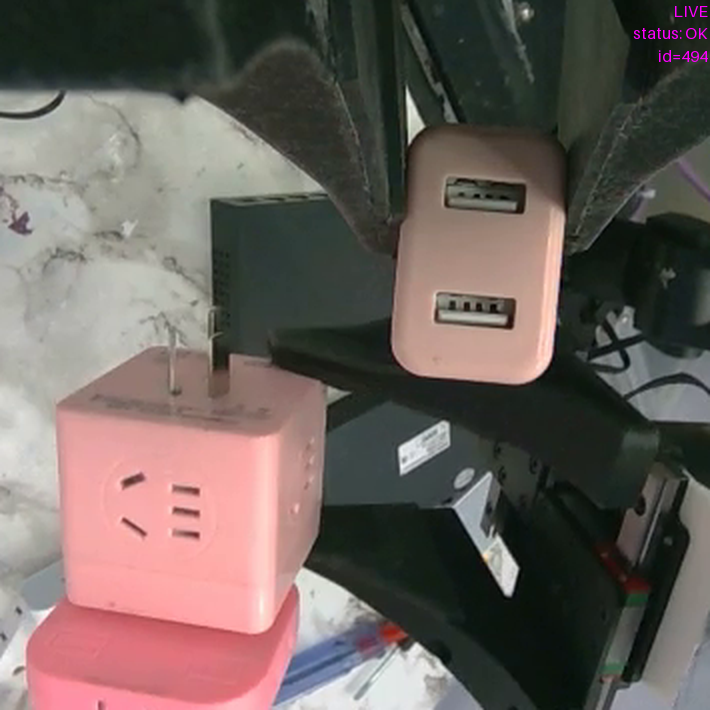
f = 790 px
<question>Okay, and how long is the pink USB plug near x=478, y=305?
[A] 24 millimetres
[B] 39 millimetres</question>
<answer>[B] 39 millimetres</answer>
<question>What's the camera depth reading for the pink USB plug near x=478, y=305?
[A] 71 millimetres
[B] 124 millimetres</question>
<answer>[B] 124 millimetres</answer>
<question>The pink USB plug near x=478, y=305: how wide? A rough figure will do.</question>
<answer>25 millimetres</answer>
